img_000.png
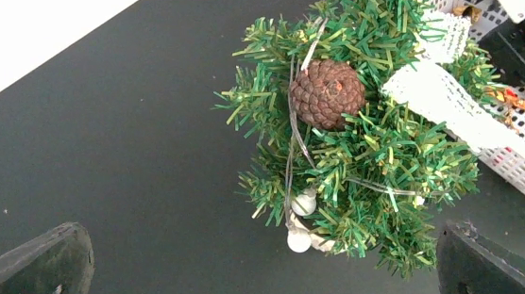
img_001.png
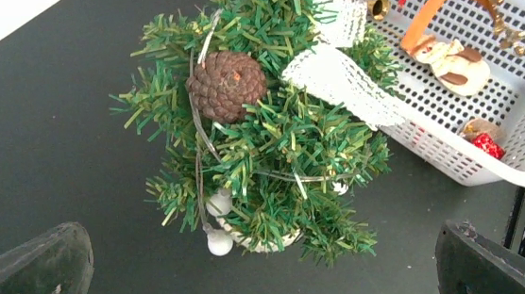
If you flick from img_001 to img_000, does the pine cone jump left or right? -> right
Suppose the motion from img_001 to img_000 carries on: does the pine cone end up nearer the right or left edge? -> right
